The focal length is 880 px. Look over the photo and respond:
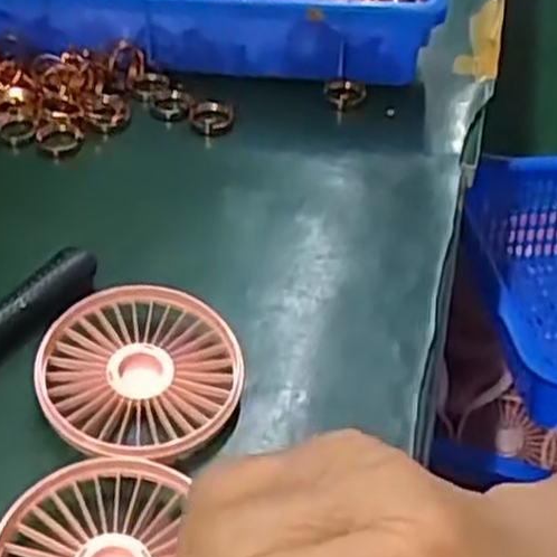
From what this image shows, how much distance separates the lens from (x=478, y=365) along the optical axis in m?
0.88

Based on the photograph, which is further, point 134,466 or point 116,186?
point 116,186

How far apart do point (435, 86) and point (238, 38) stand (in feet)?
0.45

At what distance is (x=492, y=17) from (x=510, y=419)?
1.260 ft

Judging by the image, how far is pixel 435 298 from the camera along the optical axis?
1.421 ft

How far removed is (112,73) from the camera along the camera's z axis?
0.55 metres

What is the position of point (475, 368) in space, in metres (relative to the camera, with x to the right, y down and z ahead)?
(0.193, 0.088, 0.875)

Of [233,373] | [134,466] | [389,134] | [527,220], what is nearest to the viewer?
[134,466]

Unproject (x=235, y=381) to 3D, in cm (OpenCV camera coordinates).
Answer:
(-1.9, 4.6, 38.9)

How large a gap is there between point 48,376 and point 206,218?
138mm

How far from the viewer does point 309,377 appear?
39.9 centimetres

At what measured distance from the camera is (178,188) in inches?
19.24

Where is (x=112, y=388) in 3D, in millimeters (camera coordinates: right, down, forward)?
(-72, 47, 376)

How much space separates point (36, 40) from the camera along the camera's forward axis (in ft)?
1.80

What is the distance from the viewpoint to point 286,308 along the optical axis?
42.7 centimetres

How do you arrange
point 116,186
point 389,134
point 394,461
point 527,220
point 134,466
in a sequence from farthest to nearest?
point 527,220
point 389,134
point 116,186
point 134,466
point 394,461

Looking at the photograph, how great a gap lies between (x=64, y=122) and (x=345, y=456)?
346 millimetres

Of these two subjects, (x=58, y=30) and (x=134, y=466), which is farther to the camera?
(x=58, y=30)

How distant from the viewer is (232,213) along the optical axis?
476 millimetres

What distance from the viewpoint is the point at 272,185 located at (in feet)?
1.61

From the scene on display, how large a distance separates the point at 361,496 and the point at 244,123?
1.161 feet

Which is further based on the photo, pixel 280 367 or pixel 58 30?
pixel 58 30

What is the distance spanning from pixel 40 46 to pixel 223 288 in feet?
0.75
